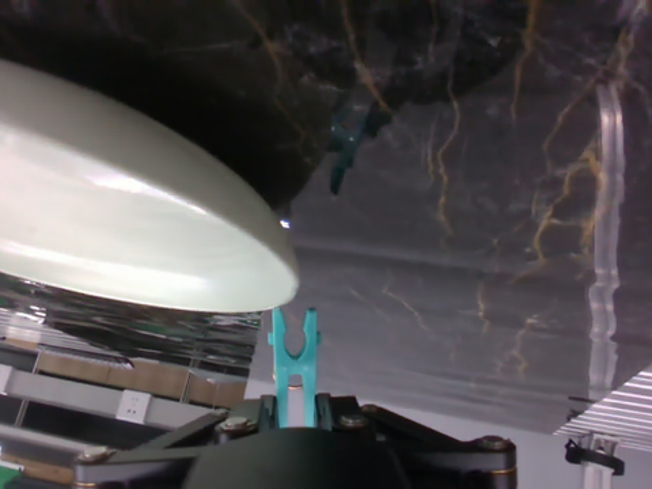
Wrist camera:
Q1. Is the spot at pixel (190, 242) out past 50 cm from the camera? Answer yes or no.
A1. no

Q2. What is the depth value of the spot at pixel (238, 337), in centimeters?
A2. 56.9 cm

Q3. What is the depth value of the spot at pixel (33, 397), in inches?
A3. 78.0 in

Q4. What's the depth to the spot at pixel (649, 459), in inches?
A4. 30.2 in

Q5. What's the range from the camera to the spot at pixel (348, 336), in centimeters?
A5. 45.2 cm

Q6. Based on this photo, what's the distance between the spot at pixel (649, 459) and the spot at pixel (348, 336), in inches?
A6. 20.9 in

